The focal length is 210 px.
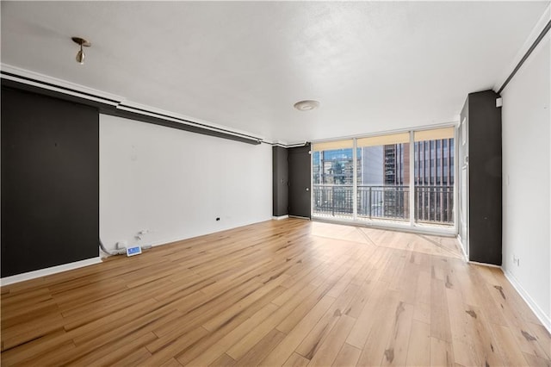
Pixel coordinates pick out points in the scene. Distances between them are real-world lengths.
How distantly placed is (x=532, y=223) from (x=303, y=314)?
2371mm

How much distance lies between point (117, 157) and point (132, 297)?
2.39 meters

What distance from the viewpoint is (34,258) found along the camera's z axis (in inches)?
107

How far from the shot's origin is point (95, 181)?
321 cm

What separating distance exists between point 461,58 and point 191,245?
4.72 metres

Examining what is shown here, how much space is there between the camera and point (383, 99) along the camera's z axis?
11.0 ft

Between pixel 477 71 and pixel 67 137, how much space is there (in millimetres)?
5336

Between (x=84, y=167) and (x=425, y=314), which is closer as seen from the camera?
(x=425, y=314)

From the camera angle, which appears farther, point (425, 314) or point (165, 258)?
point (165, 258)

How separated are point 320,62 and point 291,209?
214 inches

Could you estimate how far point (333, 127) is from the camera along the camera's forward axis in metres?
5.13

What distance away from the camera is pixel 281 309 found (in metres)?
2.03

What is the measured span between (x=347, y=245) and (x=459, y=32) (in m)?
3.32

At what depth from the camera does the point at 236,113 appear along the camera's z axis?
4047 mm

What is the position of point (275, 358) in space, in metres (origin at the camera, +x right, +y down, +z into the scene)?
(0.00, 1.20, 1.46)

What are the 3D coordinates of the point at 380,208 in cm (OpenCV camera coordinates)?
(304, 71, 615)

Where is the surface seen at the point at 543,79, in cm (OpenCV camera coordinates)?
(235, -91, 187)

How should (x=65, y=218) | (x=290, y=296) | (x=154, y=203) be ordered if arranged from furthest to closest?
(x=154, y=203) → (x=65, y=218) → (x=290, y=296)

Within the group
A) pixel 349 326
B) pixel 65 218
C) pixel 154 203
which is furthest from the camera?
pixel 154 203

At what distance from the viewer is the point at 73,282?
2.61 m

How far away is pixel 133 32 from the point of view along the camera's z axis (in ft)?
6.04

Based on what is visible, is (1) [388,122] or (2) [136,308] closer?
(2) [136,308]

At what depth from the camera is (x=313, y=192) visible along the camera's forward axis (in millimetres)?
7070
